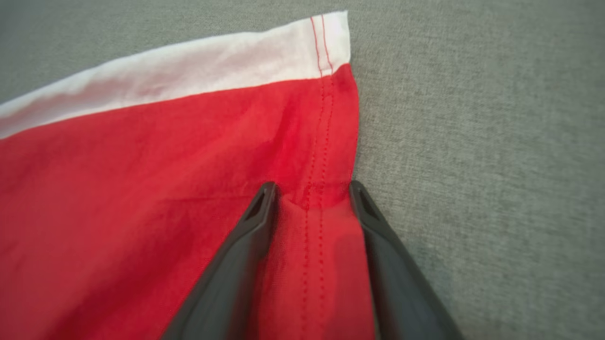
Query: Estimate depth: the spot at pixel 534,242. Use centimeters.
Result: Approximately 7.3 centimeters.
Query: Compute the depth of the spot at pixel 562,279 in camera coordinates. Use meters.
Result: Approximately 0.070 meters.
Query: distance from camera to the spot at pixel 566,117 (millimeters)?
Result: Approximately 88 millimeters.
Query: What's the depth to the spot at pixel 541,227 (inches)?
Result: Approximately 2.9 inches.
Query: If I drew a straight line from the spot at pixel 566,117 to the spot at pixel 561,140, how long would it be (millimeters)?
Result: Approximately 12 millimeters.
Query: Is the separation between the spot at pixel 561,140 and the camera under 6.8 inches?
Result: Yes.
